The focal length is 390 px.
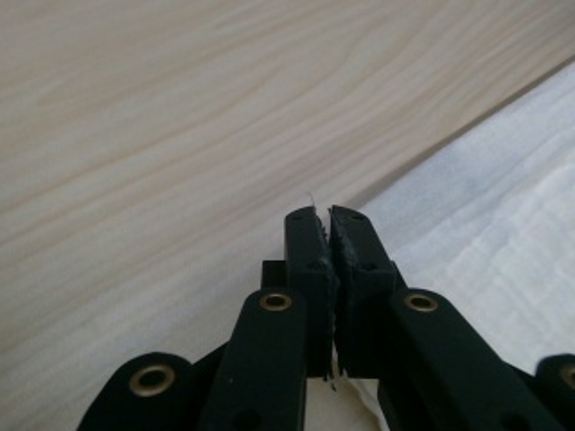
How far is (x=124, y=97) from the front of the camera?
188 millimetres

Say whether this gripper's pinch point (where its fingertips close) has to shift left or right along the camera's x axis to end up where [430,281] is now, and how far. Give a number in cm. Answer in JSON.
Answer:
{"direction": "right", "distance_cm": 4.4}

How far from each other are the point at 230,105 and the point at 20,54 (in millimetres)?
114

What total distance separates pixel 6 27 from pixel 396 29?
215 millimetres

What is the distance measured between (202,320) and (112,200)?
64 mm

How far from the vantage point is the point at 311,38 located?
0.217 m

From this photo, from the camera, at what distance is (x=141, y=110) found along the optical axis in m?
0.185

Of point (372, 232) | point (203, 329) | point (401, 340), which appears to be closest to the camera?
point (401, 340)

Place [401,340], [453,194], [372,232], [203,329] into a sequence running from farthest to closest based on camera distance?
[453,194], [203,329], [372,232], [401,340]

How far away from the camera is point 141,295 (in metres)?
0.140

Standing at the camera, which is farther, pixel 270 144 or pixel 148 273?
pixel 270 144

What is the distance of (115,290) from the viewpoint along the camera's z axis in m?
0.141

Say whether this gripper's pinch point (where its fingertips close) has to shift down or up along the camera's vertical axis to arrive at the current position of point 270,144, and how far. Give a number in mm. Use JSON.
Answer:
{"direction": "up", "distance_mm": 40}

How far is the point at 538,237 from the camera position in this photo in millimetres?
160

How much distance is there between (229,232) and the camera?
0.506 ft

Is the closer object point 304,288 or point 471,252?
point 304,288

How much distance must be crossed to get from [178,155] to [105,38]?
3.65 inches

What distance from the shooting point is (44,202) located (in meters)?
0.158

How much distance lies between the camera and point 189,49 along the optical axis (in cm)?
20.8

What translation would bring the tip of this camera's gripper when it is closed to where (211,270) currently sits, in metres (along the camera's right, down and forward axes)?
(-0.039, 0.013, 0.033)

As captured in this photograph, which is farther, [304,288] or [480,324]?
[480,324]

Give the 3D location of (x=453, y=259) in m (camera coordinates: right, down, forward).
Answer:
(0.065, 0.017, 0.153)

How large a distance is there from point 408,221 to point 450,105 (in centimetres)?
7.6

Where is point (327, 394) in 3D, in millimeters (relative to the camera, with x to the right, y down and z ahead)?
(13, 57, 125)

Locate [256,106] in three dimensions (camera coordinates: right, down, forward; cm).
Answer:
(-1.5, -5.3, 18.9)

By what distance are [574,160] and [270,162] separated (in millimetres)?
143

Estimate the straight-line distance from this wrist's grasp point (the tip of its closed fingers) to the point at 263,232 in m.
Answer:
0.046
